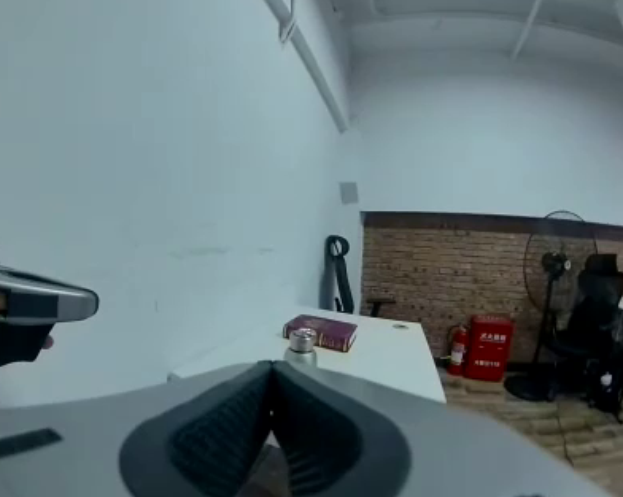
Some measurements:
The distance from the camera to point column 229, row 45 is sixty-one centimetres.
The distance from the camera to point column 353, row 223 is two hundred twenty-seven centimetres.
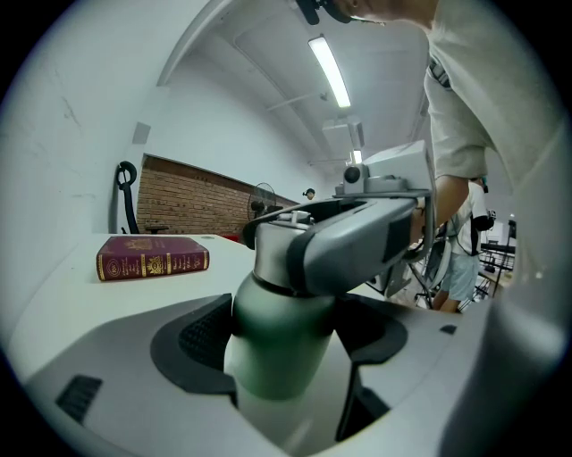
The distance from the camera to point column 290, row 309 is eight centimetres.
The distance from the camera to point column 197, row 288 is twenty centimetres.
